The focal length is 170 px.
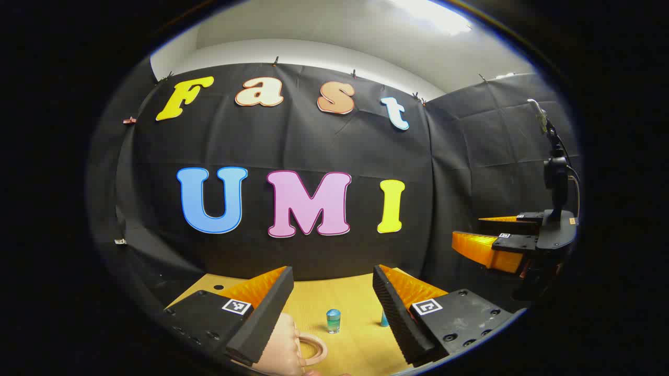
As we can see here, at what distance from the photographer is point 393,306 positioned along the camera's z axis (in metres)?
0.076

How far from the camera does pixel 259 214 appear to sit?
65.7 cm

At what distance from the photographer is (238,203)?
0.629 m

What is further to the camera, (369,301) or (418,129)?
(418,129)

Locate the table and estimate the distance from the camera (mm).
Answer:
(355, 292), 639 mm

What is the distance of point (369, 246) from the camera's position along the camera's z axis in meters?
0.808

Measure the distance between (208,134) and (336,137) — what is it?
64.6 centimetres

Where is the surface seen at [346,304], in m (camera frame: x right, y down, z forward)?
(0.035, 0.524, 0.545)

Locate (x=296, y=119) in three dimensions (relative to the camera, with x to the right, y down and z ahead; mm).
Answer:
(-200, -386, 719)

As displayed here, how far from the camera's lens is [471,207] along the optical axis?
2.442ft

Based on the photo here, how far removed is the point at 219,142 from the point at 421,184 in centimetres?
115.0

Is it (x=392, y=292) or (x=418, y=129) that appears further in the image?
(x=418, y=129)

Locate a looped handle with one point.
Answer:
(312, 348)

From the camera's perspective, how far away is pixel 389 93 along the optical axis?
1.014m

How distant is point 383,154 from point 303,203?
0.524m

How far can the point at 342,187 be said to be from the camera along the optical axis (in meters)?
0.765

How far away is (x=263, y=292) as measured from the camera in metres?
0.088

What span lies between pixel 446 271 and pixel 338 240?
0.747 m

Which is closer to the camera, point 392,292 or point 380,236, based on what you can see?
point 392,292
